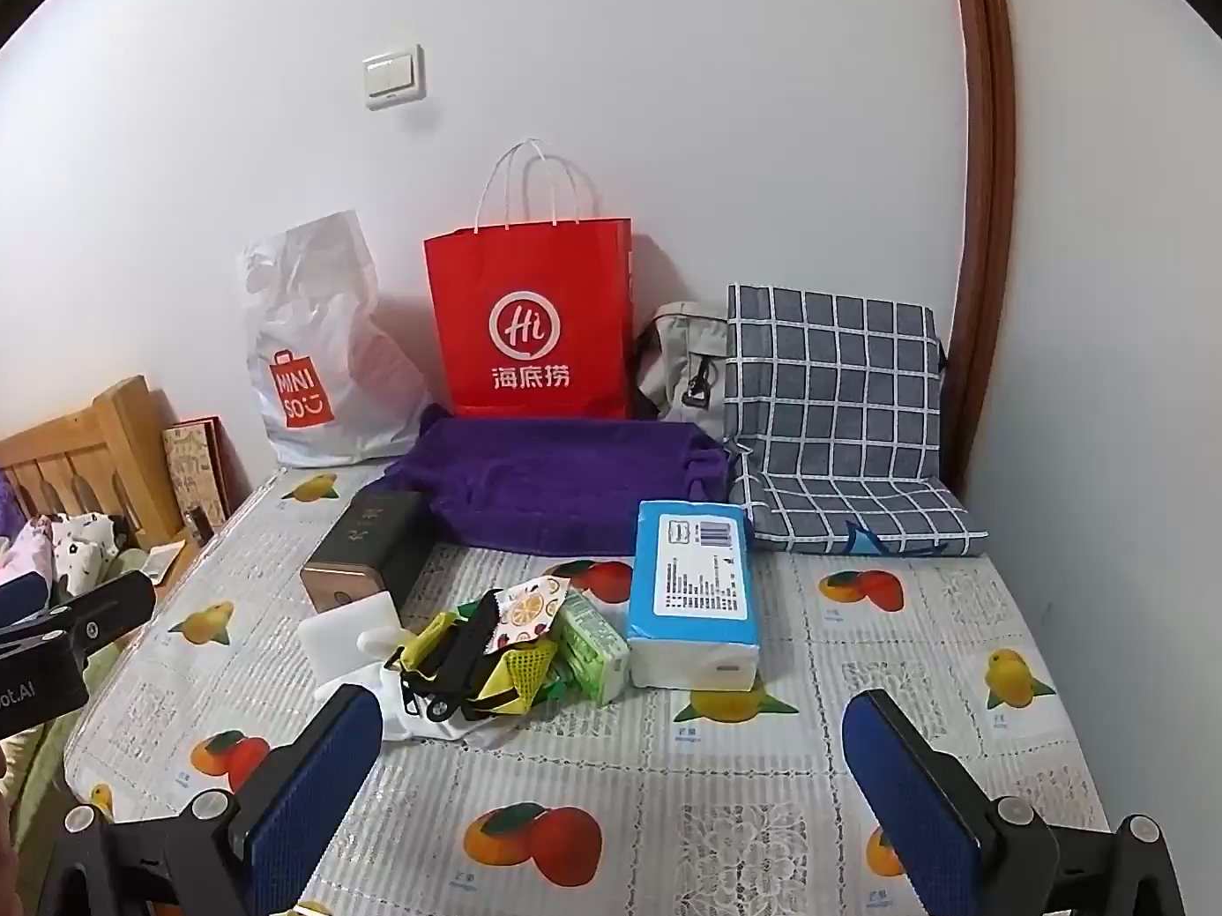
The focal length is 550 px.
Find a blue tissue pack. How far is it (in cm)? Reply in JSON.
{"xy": [692, 617], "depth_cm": 35.9}
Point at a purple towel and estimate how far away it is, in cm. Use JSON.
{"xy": [511, 486], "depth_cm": 59.5}
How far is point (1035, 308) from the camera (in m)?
0.487
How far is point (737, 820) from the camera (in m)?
0.294
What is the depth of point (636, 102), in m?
0.523
